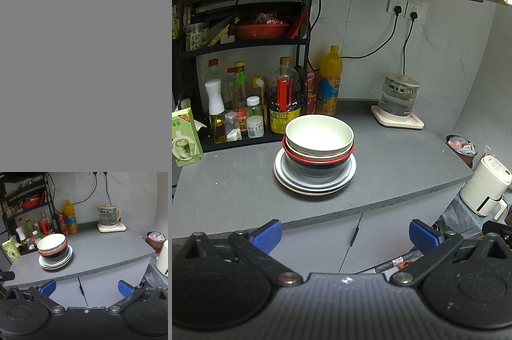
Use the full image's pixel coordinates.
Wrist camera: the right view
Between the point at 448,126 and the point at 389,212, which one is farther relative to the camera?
the point at 448,126

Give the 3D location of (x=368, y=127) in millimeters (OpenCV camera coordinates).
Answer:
(100, -160, 728)

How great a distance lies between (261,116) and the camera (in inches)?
21.54

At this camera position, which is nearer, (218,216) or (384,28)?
(218,216)

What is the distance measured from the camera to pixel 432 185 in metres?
0.543

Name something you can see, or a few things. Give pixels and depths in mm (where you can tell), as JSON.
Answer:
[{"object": "glass kettle", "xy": [398, 96]}, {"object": "cream bowl", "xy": [319, 134], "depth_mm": 454}, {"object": "green carton", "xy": [182, 137], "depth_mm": 393}, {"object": "grey counter", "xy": [243, 188], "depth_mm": 429}, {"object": "orange juice bottle", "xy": [329, 78], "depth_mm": 627}]

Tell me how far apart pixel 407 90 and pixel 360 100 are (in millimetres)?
229

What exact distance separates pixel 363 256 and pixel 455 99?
3.539 ft

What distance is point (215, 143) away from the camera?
0.513 m

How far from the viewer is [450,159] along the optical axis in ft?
2.198

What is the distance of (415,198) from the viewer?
55.0 cm

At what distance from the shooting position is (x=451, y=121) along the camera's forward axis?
118.1 centimetres

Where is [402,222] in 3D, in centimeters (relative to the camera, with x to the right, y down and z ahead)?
(21.1, 18.4, 64.0)

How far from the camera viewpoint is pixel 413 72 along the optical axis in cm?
81.5

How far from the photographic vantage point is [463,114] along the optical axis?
3.707 ft

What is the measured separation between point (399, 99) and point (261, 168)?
0.550 meters

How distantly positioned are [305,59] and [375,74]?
0.395 metres

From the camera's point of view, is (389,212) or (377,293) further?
(389,212)
